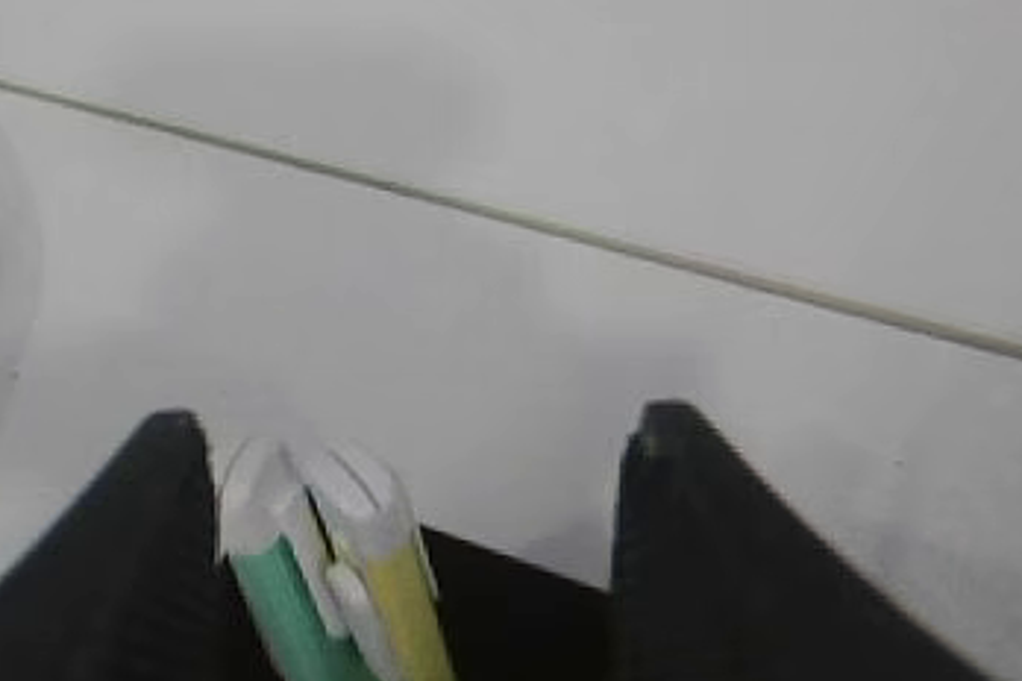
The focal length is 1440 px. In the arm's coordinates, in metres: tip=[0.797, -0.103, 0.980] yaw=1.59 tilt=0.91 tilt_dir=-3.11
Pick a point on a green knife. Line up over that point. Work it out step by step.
Green knife: pixel (315, 673)
Going straight down, the gripper lands at: (414, 644)
Offset right in the image ≈ -0.015 m
Offset up in the image ≈ -0.003 m
Image right, in the arm's axes = (cos(yaw), sin(yaw)) = (cos(1.59), sin(1.59)) = (-0.019, 1.000)
Image up, in the arm's axes = (-sin(yaw), cos(yaw)) = (-1.000, -0.019)
Move = offset right × image right + offset up × image up = -0.015 × (-0.019, 1.000) + (-0.003) × (-1.000, -0.019) = (0.003, -0.015) m
Goal = tip + move = (0.797, -0.103) + (0.003, -0.015) = (0.800, -0.118) m
Length of the move = √(0.003² + (-0.015)²) = 0.015 m
Lined up to begin with (within 0.02 m)? 0.015 < 0.02, so yes
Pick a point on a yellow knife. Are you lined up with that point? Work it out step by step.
Yellow knife: pixel (421, 673)
Going straight down, the gripper lands at: (414, 644)
Offset right in the image ≈ 0.001 m
Offset up in the image ≈ -0.003 m
Image right, in the arm's axes = (cos(yaw), sin(yaw)) = (cos(1.59), sin(1.59)) = (-0.019, 1.000)
Image up, in the arm's axes = (-sin(yaw), cos(yaw)) = (-1.000, -0.019)
Move = offset right × image right + offset up × image up = 0.001 × (-0.019, 1.000) + (-0.003) × (-1.000, -0.019) = (0.003, 0.001) m
Goal = tip + move = (0.797, -0.103) + (0.003, 0.001) = (0.800, -0.102) m
Length of the move = √(0.003² + 0.001²) = 0.003 m
Lined up (within 0.02 m)? 0.003 < 0.02, so yes
